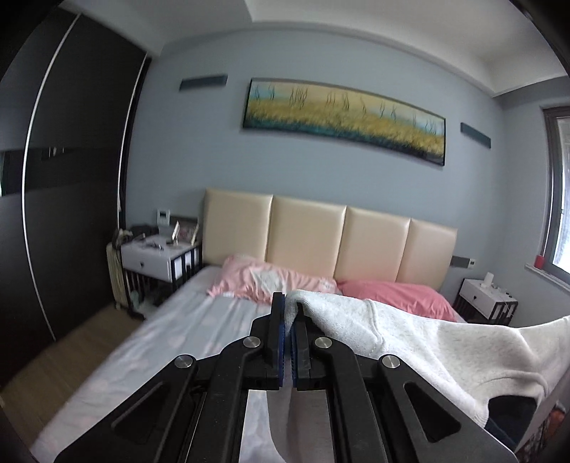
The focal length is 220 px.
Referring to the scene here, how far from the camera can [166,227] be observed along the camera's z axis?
59.03 inches

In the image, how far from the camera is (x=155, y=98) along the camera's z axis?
4.339ft

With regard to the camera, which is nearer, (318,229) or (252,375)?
(252,375)

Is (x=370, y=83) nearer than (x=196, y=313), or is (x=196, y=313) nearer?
(x=196, y=313)

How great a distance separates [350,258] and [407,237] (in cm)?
43.8

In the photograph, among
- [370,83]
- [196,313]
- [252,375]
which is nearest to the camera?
[252,375]

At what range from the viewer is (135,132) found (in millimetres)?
1385

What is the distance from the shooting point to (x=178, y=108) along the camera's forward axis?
1.333 meters

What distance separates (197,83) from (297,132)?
89.9 centimetres

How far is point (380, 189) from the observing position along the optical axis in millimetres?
1349

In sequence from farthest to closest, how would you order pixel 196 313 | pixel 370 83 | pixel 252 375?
pixel 370 83, pixel 196 313, pixel 252 375

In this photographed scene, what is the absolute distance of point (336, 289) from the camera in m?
1.304

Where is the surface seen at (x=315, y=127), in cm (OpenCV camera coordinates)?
(19.8, -67.7, 130.4)

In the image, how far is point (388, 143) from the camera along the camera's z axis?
127.9cm

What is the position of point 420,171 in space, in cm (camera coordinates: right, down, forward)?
(96.2, -43.7, 129.9)

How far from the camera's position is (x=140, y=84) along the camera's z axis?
125.2cm

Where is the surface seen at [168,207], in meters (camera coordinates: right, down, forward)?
(-0.886, -0.189, 1.484)

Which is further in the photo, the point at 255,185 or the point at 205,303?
the point at 255,185

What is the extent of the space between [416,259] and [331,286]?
657mm

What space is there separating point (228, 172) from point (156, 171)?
62.1 cm

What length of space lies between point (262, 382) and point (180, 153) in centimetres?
166.0

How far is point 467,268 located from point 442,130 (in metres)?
1.169

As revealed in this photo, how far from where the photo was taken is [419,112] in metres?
1.197
